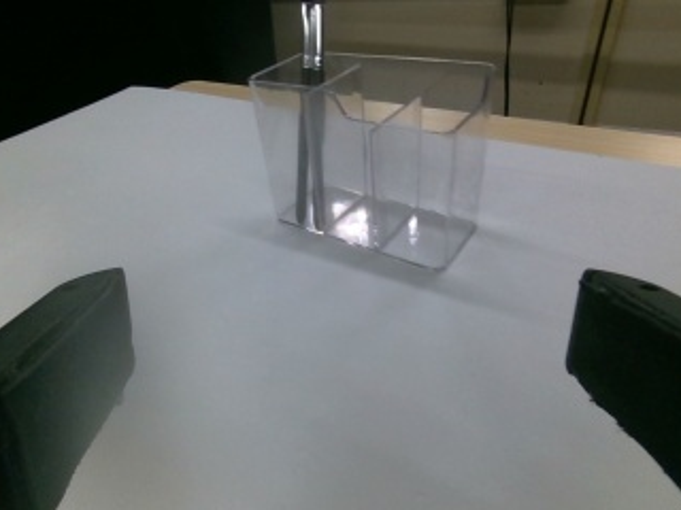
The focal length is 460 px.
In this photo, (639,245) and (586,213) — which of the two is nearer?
(639,245)

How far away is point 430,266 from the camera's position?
10.61 inches

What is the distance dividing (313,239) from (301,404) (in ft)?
0.418

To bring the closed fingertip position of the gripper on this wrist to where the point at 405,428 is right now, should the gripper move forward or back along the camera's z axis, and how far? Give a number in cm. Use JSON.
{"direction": "forward", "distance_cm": 8.0}

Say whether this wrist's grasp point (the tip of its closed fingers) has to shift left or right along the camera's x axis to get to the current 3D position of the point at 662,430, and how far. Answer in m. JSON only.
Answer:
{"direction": "right", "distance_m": 0.048}

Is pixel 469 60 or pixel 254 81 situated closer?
pixel 254 81

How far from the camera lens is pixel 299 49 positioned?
1.650 metres

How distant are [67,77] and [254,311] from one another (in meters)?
0.845

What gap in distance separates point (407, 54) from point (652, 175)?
128.7 centimetres

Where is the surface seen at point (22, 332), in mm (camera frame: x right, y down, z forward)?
(-46, 11, 63)

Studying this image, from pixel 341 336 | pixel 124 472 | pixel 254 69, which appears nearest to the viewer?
pixel 124 472

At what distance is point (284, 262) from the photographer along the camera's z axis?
0.946 ft

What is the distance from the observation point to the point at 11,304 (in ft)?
0.906

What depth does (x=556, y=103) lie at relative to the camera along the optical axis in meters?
1.367

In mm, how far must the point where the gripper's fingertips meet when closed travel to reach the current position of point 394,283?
155

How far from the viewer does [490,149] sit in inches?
14.99

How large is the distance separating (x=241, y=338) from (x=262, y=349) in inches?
0.59

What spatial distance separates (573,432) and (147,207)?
0.318 m

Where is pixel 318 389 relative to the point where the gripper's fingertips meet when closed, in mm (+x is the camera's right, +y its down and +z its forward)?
(-11, 55, 98)

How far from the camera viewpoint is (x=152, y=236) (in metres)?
0.325

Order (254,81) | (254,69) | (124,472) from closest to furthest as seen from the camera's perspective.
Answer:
(124,472), (254,81), (254,69)

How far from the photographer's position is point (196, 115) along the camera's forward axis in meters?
0.515

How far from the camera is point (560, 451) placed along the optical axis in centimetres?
18.1

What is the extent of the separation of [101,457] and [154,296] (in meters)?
0.103

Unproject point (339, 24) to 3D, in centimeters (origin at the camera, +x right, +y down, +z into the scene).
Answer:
(-0.6, -76.8, 153.3)

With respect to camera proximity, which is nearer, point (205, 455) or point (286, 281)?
point (205, 455)

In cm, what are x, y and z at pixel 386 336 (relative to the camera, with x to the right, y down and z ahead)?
(2.2, 4.1, 23.3)
